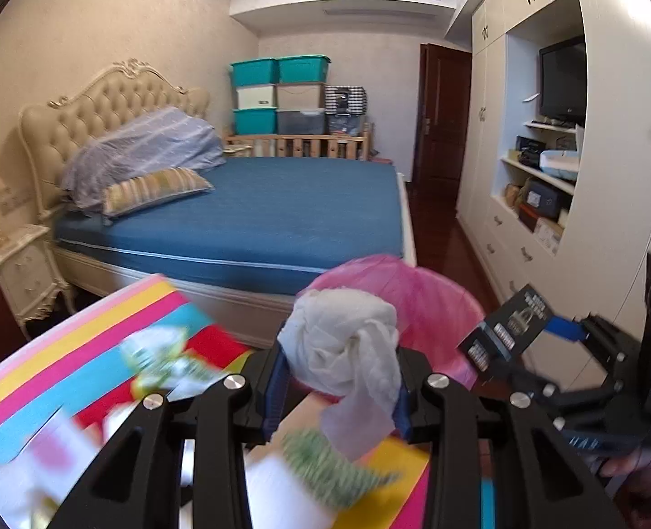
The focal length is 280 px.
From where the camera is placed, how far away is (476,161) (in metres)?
2.090

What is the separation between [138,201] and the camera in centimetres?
103.5

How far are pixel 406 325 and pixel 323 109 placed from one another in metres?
2.997

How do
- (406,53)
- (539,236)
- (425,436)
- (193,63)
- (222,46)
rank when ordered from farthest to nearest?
1. (406,53)
2. (222,46)
3. (193,63)
4. (539,236)
5. (425,436)

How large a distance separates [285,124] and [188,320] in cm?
317.4

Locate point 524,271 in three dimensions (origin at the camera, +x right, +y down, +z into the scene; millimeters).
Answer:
(1030, 39, 1184)

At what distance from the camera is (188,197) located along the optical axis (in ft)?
3.980

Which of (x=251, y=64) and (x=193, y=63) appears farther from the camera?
(x=251, y=64)

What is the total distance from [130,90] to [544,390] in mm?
2564

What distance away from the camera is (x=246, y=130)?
311.0 cm

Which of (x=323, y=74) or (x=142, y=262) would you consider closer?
(x=142, y=262)

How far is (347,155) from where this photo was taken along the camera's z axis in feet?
9.779

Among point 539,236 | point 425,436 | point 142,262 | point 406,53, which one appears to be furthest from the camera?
point 406,53

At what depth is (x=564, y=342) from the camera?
749mm

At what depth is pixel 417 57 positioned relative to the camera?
288.0cm

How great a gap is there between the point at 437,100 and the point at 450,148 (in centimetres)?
66.9

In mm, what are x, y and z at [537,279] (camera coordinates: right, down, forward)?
(994, 72, 1036)

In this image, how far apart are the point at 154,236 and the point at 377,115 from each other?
3.495 meters

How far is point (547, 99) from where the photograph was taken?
111.8 cm

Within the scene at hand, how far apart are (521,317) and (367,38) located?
13.738ft

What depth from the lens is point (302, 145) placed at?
3025 millimetres

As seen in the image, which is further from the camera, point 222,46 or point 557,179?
point 222,46

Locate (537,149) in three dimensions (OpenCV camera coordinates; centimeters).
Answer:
(144.4, -78.7, 138.2)
